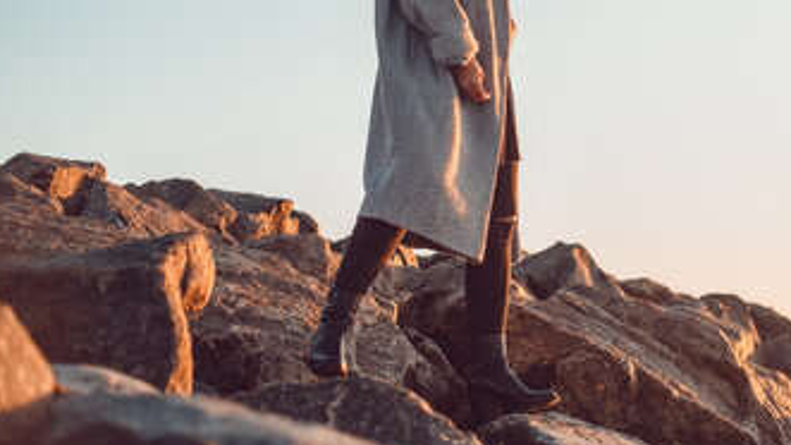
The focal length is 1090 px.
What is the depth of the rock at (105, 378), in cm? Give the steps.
Edge pixels: (57, 386), (153, 386)
Real size ≈ 19.8 cm
Apparent size = 153 - 57 = 96 px
Distance = focal length × real size / apparent size = 1090 × 19.8 / 96 = 224.8 cm
